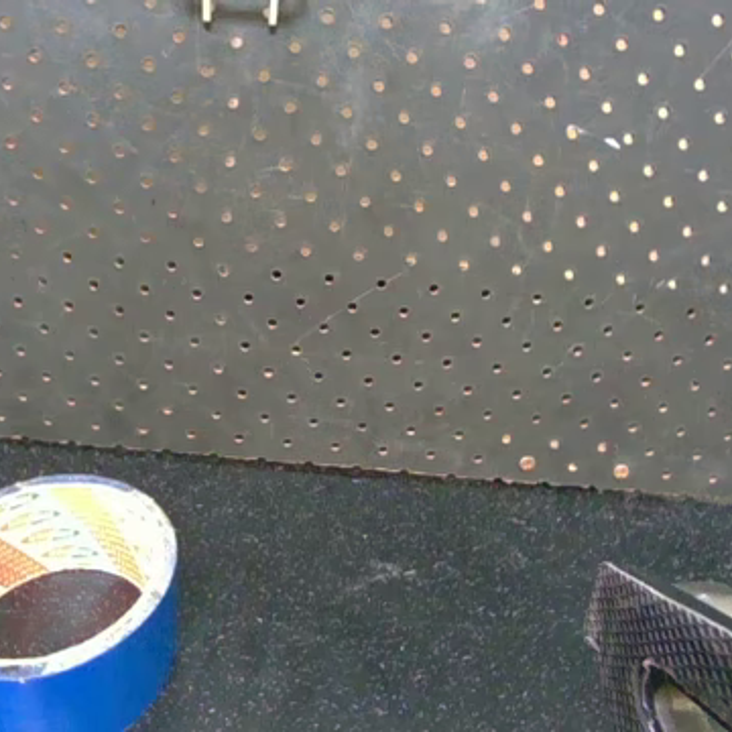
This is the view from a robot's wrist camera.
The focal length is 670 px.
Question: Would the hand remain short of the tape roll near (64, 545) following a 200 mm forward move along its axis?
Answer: No.

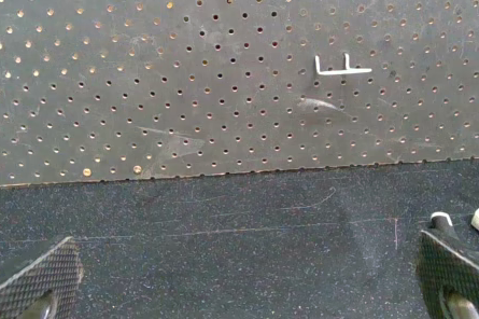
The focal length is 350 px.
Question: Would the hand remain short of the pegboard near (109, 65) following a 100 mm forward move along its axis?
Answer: Yes.

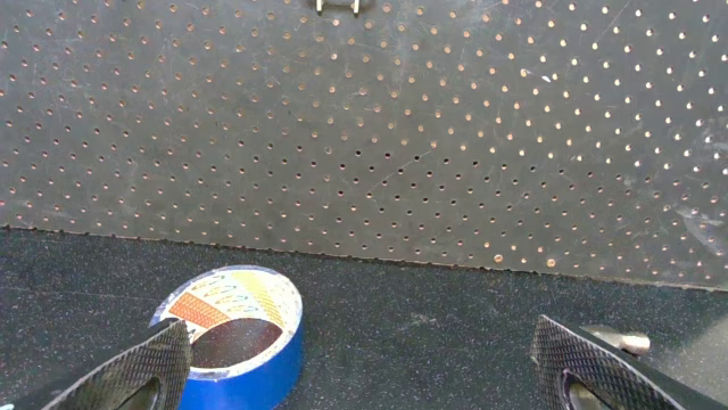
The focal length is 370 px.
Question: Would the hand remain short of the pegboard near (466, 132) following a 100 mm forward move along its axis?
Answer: Yes.

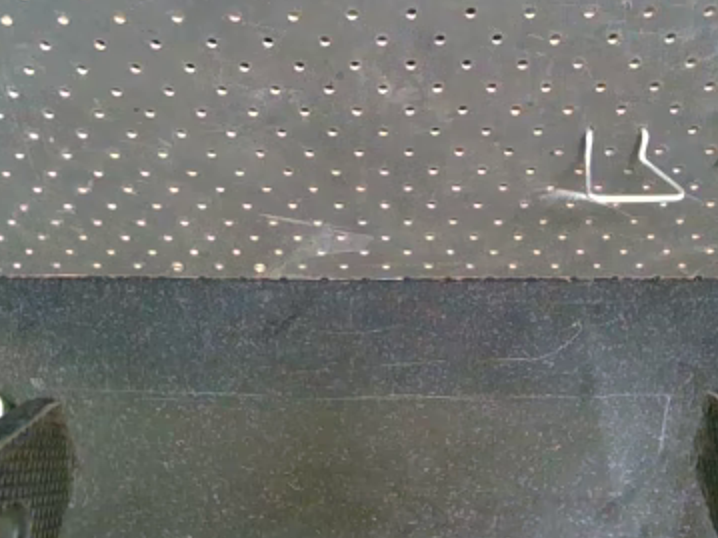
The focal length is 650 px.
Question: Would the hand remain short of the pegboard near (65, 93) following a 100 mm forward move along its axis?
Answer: Yes.

